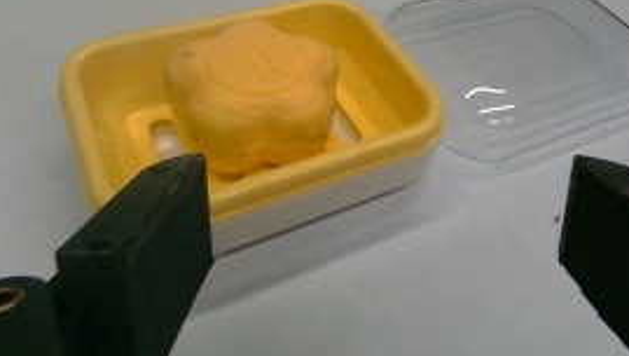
Operator: From this vantage point, how far off is the point at <146, 127>?
Robot: Roughly 20.7 cm
Operator: Along the camera's depth axis, how much farther is the point at <459, 64> than the point at <307, 333>?
Robot: Roughly 9.4 cm
Operator: How far away does the point at <538, 45> sit from the point where this was shot?
Robot: Roughly 28.1 cm
Operator: The point at <104, 5> or the point at <155, 230>: which one is farther away from the camera?
Robot: The point at <104, 5>
Operator: please estimate depth for the point at <574, 226>
Robot: Roughly 9.0 cm
Operator: Not the pixel distance, the real one: how far is the point at <574, 226> from the point at <459, 64>?
Robot: Roughly 18.9 cm
Operator: Estimate, in the real 3D scene, the distance from the point at <307, 333> to the point at <155, 230>.
Robot: Roughly 10.8 cm
